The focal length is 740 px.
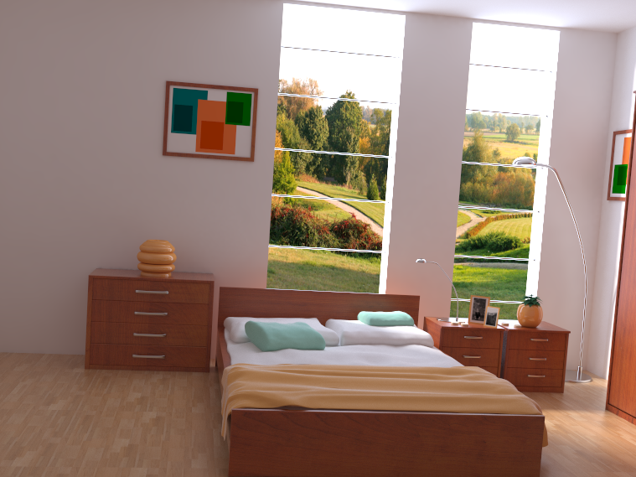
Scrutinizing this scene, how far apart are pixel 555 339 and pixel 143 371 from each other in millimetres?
2759

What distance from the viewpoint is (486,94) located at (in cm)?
751

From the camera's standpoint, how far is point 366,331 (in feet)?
15.5

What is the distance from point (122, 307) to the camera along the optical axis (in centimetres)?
484

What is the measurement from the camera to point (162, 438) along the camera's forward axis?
11.8ft

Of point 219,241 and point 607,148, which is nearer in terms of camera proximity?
point 219,241

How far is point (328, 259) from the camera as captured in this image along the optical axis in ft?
24.9

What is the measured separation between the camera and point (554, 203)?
225 inches

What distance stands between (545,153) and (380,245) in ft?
7.57

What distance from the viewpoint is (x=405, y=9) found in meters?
5.36

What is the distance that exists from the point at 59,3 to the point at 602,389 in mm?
4603

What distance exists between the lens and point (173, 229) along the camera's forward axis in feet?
17.2

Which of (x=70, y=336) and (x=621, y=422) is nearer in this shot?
(x=621, y=422)

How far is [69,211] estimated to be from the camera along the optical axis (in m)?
5.13

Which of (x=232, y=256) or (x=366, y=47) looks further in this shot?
(x=366, y=47)

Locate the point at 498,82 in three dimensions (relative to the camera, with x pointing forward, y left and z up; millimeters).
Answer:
(7491, -1797, 1555)

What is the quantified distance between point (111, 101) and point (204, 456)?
276 cm

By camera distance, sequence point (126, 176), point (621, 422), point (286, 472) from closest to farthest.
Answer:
point (286, 472) < point (621, 422) < point (126, 176)

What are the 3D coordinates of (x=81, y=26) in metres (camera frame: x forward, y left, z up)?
(5.06, 1.62, 1.45)

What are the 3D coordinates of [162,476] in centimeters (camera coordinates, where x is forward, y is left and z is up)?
(314, 66, -101)

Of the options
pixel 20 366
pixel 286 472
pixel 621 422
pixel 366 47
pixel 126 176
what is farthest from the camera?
pixel 366 47

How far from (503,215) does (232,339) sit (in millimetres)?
3946

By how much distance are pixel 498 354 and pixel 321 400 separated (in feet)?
6.67
